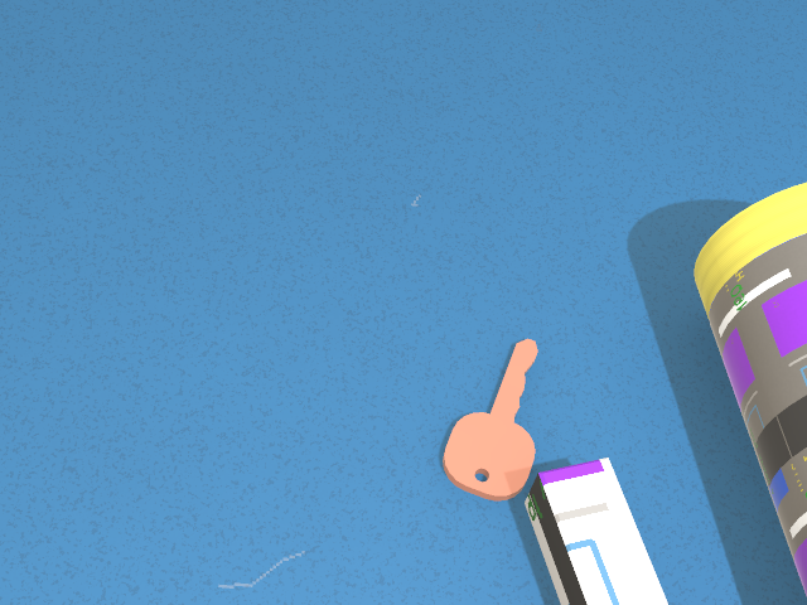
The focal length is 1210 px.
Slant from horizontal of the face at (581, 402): 0 deg
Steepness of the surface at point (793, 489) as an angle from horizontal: 84 deg
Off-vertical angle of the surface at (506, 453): 90 deg
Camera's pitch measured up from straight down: 34 deg
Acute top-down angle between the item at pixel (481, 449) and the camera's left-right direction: 70 deg
